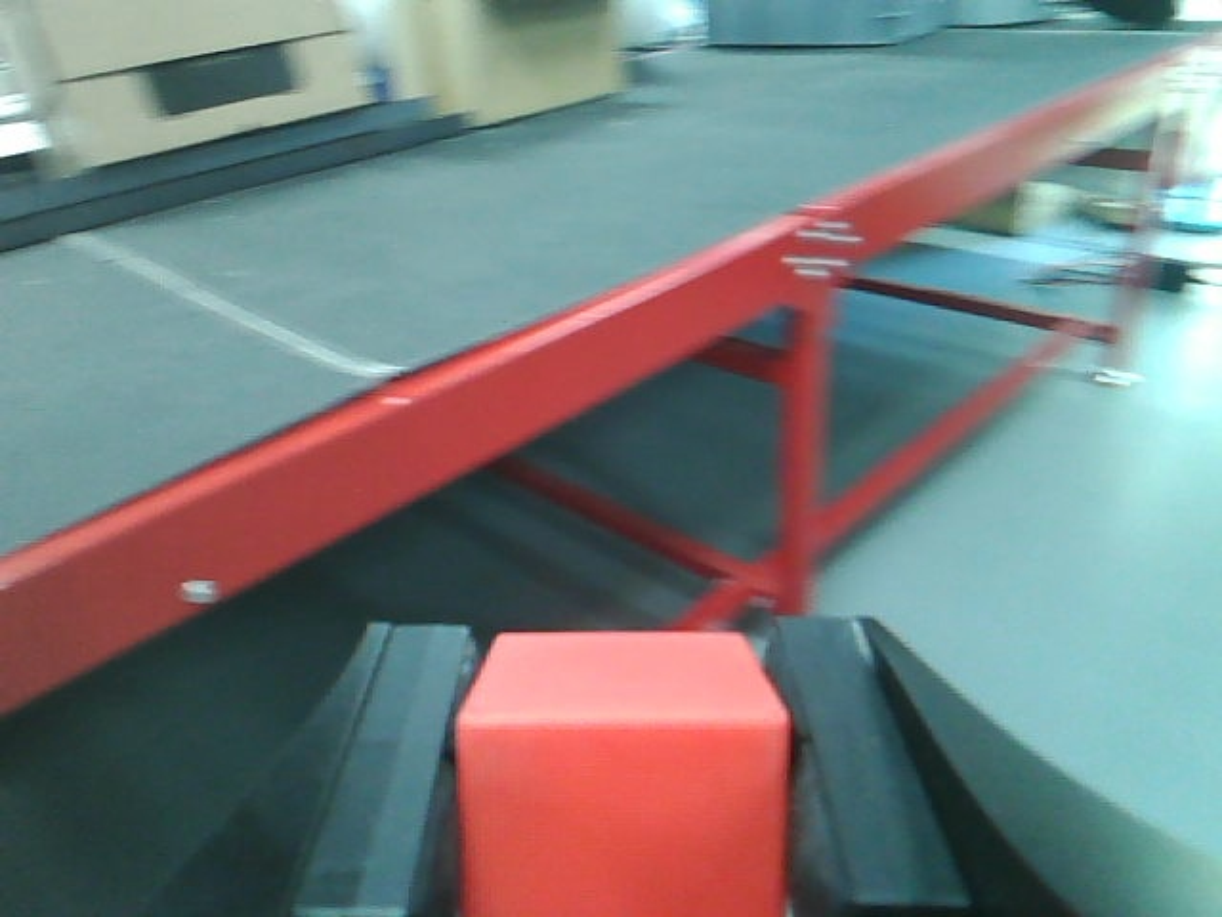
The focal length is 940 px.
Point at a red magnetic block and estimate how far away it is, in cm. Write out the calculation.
Pixel: (625, 755)
Edges: (459, 774), (787, 774)
Size in the image = 787 − 459 = 328 px
Actual size ≈ 3.4 cm
Distance from the camera = focal length × actual size / size in the image = 940 × 3.4 / 328 = 9.7 cm
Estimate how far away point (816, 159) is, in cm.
134.8
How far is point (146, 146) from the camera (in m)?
1.35
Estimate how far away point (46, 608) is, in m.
0.63
